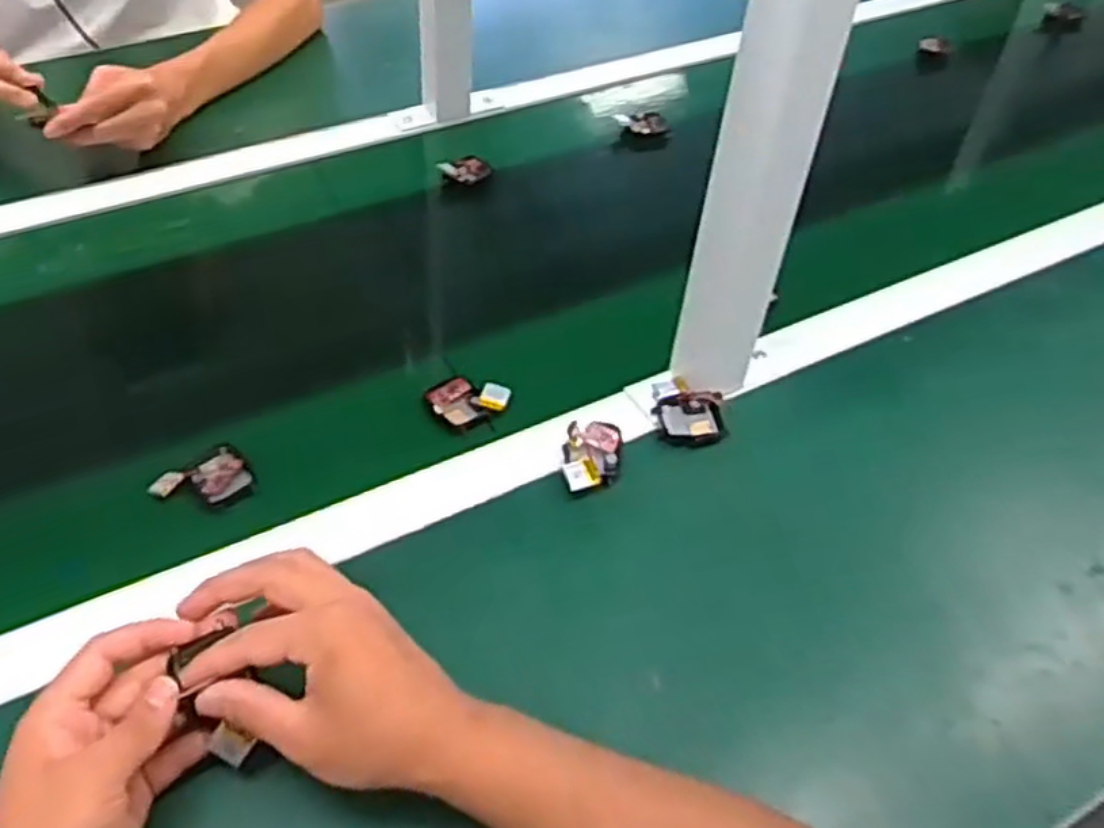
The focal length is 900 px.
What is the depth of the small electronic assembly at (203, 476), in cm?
59.1
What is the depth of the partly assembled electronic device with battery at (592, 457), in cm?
60.3
